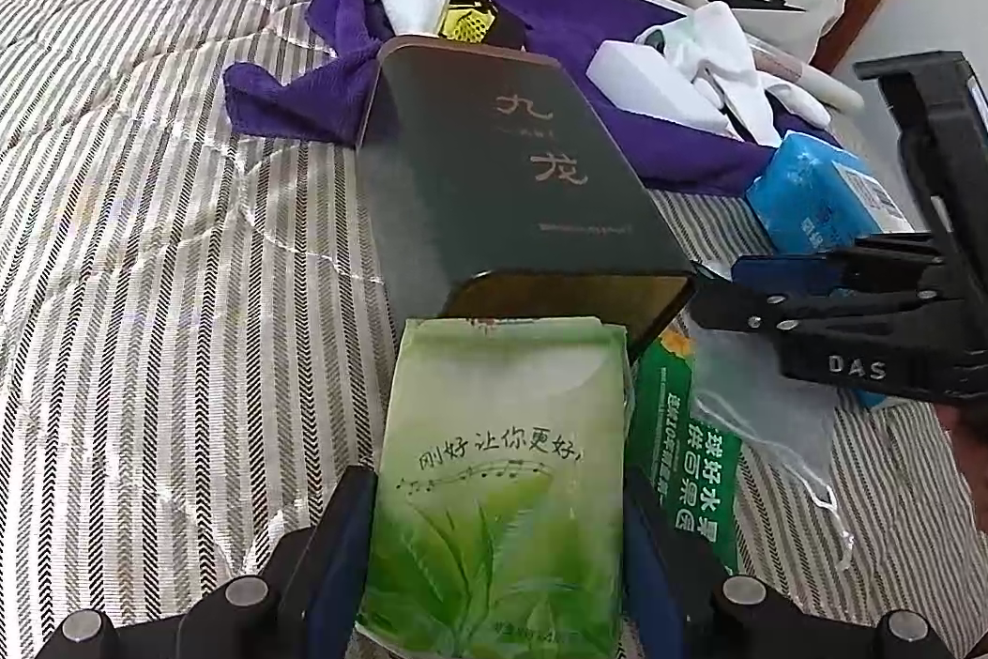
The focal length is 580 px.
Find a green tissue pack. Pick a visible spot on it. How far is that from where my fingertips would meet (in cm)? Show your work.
Where the fingertips would meet: pixel (492, 484), depth ≈ 13.1 cm
Green tissue pack: pixel (494, 557), depth ≈ 9.9 cm
Forward = object depth - fingertip depth = 9.9 - 13.1 = -3.2 cm
Right of the fingertips ≈ 0.0 cm
Down from the fingertips ≈ 0.6 cm
Straight-line distance = √(forward² + right² + down²) = √((-3.2)² + 0.0² + 0.6²) = 3.3 cm
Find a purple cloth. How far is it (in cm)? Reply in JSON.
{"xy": [568, 14], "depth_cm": 39.0}
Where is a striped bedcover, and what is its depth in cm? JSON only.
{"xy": [72, 340], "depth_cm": 14.7}
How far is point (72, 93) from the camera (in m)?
0.205
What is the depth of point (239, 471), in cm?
14.7
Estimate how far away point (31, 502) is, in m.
0.117
